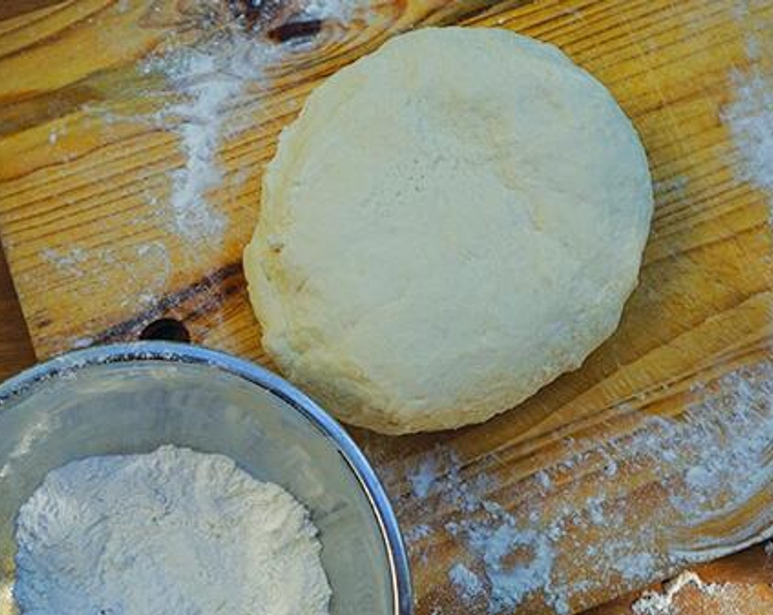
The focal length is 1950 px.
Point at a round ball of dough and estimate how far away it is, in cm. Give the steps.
Location: (448, 229)
Edge pixels: (300, 384), (591, 77)
Apparent size = √((591 - 300)² + (384 - 77)²) = 423 px
Actual size ≈ 19.5 cm
Depth = focal length · actual size / apparent size = 1950 · 19.5 / 423 = 89.9 cm
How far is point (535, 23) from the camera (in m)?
0.97
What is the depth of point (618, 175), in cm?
90.7
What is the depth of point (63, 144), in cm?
95.7
